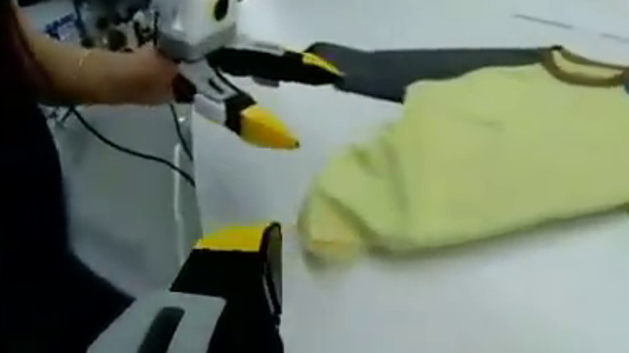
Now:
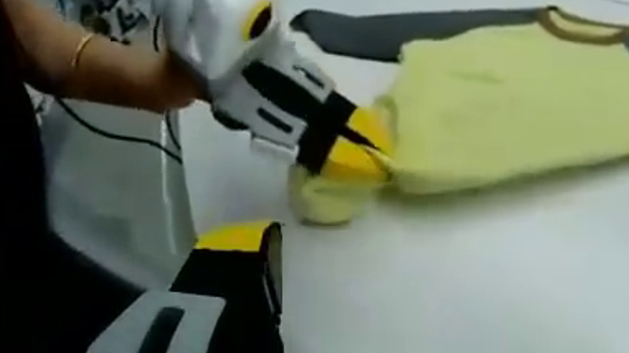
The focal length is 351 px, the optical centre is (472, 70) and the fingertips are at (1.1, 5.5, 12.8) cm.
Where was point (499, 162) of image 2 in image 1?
[494, 210]
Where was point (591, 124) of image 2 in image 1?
[584, 172]
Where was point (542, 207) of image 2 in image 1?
[534, 256]
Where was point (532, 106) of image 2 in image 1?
[528, 153]
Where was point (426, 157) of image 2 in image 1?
[424, 204]
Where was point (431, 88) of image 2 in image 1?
[432, 132]
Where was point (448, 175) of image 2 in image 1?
[444, 223]
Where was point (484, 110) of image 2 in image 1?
[483, 156]
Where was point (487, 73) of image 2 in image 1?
[488, 117]
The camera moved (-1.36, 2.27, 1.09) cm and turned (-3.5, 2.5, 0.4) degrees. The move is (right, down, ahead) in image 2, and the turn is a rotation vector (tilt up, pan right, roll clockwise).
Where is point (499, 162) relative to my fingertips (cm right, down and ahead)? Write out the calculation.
In image 1: (494, 210)
Lens distortion: too large to triangulate
Depth by eye ≈ 23.0 cm
Right of the camera ≈ 1.8 cm
Down from the camera ≈ 6.2 cm
Offset = (right, down, depth) - fingertips = (1.8, 6.2, 23.0) - (1.1, 5.5, 12.8) = (0.7, 0.7, 10.2) cm
Between the fingers? no
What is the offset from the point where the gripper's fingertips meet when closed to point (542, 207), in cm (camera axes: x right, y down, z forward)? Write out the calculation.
In image 1: (534, 256)
Lens distortion: too large to triangulate
Depth by eye ≈ 21.4 cm
Right of the camera ≈ 4.6 cm
Down from the camera ≈ 8.9 cm
Offset = (right, down, depth) - fingertips = (4.6, 8.9, 21.4) - (1.1, 5.5, 12.8) = (3.5, 3.4, 8.6) cm
Between the fingers? no
